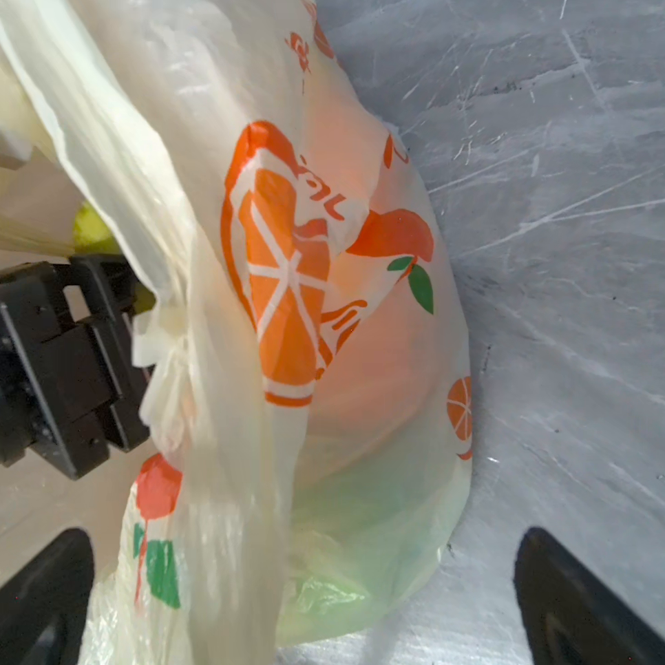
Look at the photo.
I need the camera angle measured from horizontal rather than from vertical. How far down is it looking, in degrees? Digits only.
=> 64
